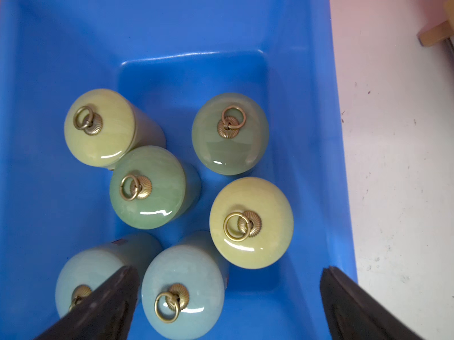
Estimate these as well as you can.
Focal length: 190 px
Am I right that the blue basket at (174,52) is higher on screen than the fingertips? yes
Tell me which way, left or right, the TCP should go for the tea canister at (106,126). left
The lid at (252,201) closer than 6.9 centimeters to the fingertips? no
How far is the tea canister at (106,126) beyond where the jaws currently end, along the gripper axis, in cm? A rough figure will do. 14 centimeters
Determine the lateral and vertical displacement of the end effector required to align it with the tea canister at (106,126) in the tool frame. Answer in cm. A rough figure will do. 13 centimeters to the left, then 4 centimeters up
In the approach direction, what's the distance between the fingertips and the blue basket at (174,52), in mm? 284 millimeters
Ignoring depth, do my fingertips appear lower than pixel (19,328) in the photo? no
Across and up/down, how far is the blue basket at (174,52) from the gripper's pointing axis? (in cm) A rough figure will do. 10 centimeters to the left, then 11 centimeters up
